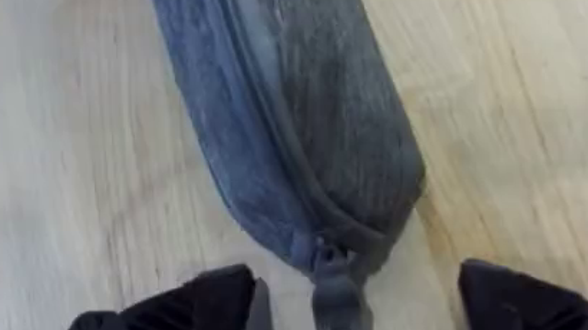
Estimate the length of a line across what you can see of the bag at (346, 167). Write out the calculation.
Physical size ≈ 7.7 cm
Edge pixels: (232, 213), (414, 140)
Apparent size = √((414 - 232)² + (213 - 140)²) = 196 px
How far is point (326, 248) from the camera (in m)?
0.181
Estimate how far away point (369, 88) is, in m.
0.188
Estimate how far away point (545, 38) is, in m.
0.243
